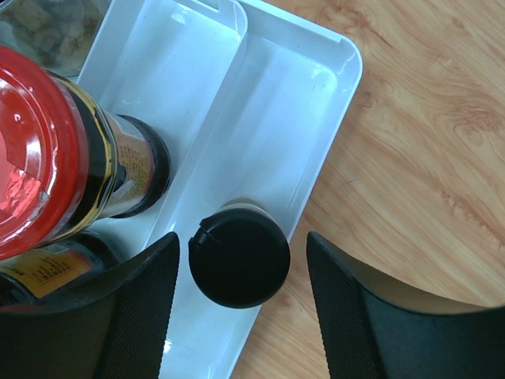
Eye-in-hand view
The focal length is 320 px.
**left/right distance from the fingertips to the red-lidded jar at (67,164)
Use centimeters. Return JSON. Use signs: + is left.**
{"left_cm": 5.1}

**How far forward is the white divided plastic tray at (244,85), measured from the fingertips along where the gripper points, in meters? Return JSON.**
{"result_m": 0.126}

